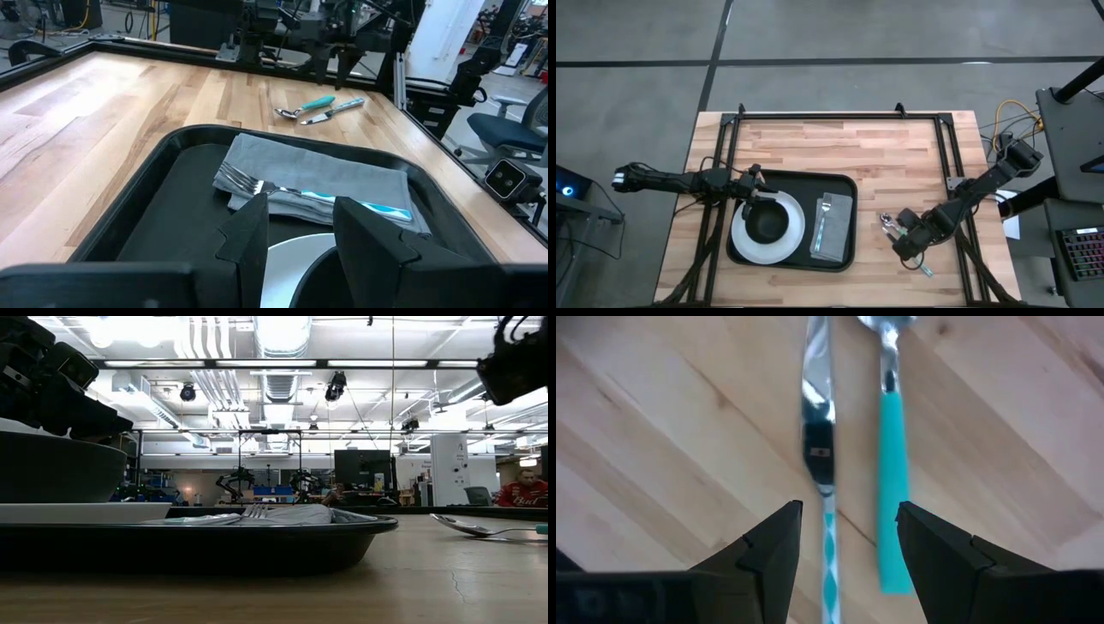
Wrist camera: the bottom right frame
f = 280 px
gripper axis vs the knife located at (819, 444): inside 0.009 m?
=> No.
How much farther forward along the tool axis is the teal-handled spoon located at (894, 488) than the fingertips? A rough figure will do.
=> About 0.04 m.
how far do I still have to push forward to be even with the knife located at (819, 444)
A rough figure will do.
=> About 0.05 m.
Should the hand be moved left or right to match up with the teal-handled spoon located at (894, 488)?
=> Right.
